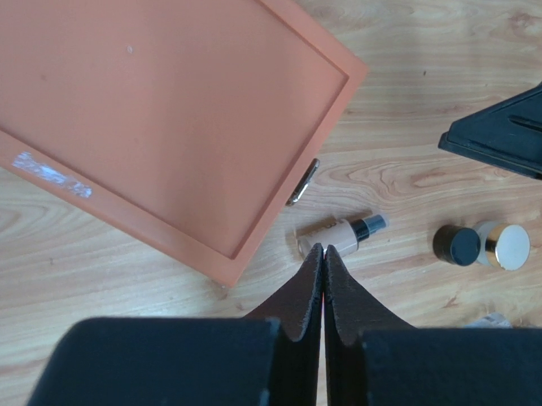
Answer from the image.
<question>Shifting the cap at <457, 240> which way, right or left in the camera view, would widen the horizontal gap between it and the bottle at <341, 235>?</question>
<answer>right</answer>
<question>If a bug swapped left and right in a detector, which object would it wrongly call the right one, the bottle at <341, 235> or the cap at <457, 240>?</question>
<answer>the bottle</answer>
